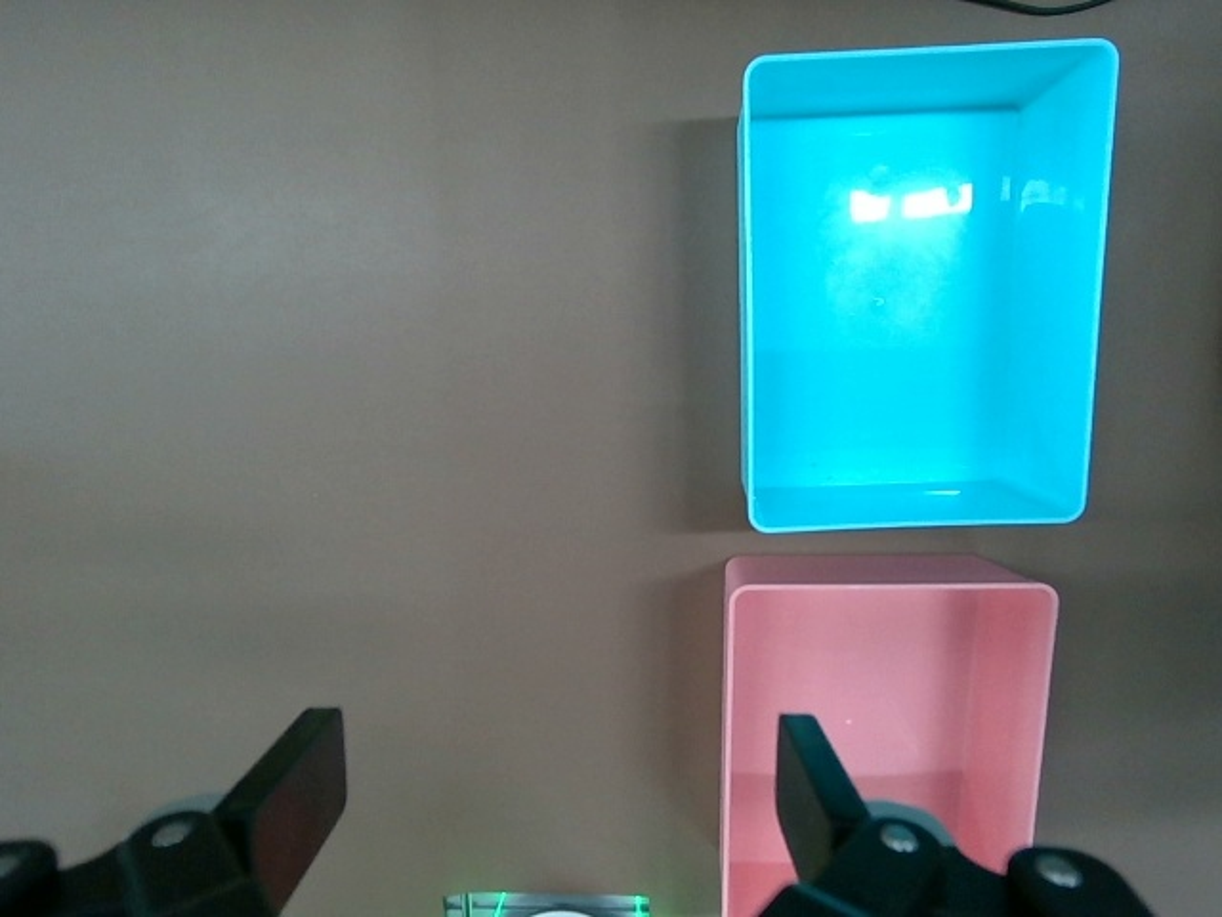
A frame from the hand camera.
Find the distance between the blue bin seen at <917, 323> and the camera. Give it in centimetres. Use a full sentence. The distance between the lens and the blue bin seen at <917, 323> is 60.2 centimetres.
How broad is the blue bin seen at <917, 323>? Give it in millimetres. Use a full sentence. The physical width of the blue bin seen at <917, 323> comes out to 247 millimetres.
